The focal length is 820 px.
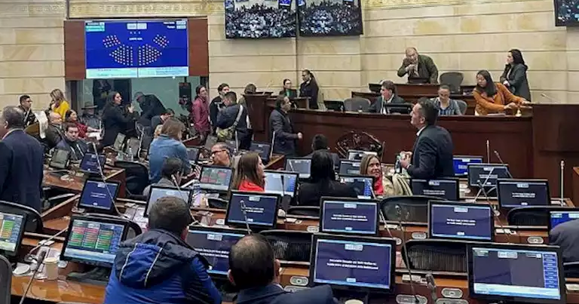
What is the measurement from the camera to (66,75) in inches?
606

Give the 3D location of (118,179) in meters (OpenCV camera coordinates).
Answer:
(-1.84, 0.29, 8.78)

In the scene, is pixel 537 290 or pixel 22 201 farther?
pixel 22 201

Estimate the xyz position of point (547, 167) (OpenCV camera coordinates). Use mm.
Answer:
(3038, 178, 9719)

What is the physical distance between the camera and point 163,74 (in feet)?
50.9

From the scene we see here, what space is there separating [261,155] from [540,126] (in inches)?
131

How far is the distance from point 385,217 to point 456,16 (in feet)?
29.3

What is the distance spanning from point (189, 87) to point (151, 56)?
5.85 feet

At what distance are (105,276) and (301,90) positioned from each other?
33.2 feet

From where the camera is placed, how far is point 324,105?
13.7 metres

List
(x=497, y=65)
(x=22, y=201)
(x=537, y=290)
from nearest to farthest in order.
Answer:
(x=537, y=290)
(x=22, y=201)
(x=497, y=65)

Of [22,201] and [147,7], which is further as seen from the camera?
[147,7]

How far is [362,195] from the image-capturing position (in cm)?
694

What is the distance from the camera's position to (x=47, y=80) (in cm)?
1537

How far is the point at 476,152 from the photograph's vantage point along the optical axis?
34.7ft

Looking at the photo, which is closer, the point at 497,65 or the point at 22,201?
the point at 22,201

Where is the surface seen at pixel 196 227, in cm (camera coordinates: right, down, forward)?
(-54, 44, 471)

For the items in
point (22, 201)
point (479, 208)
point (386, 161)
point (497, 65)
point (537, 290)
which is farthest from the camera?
point (497, 65)

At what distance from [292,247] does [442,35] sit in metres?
10.3

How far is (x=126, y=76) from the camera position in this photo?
15.3 metres

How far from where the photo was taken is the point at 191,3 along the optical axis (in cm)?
1587

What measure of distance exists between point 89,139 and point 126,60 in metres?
3.46
